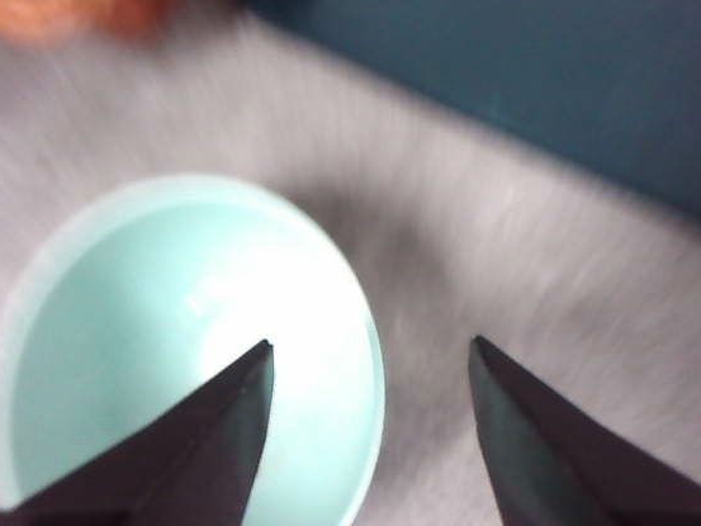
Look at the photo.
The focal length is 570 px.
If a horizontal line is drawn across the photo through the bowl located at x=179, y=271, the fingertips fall below it.
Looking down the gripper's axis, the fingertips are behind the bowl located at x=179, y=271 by 3 inches.
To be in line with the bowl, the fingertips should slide 3 inches to the left.
